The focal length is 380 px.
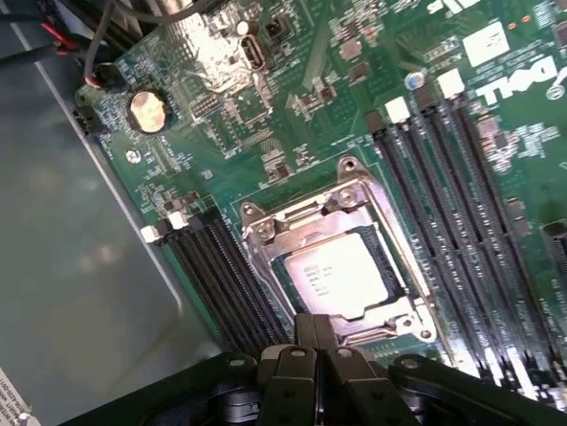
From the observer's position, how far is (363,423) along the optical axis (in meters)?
0.075

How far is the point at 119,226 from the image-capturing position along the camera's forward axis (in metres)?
0.201

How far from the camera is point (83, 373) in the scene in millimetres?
155

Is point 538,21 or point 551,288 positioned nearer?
point 538,21

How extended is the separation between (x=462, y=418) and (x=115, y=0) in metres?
0.192

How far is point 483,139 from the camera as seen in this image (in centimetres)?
15.3

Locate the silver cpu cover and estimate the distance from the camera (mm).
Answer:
(354, 190), 169 mm

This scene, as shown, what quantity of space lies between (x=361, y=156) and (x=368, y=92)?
0.090ft

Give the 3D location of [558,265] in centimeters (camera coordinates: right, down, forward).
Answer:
(11.7, 2.2, 15.9)

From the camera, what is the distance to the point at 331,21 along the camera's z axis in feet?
0.507

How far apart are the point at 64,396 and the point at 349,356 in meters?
0.115

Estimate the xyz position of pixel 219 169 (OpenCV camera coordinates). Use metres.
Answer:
(-0.032, -0.022, 0.191)

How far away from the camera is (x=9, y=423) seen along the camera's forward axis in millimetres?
126

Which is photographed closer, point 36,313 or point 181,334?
point 36,313

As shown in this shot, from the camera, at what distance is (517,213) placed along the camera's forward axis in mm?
158

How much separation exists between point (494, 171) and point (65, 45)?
7.84 inches

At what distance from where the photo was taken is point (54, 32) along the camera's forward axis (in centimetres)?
16.9

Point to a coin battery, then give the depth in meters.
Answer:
(147, 111), 0.186 meters

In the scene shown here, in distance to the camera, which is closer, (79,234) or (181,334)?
(79,234)
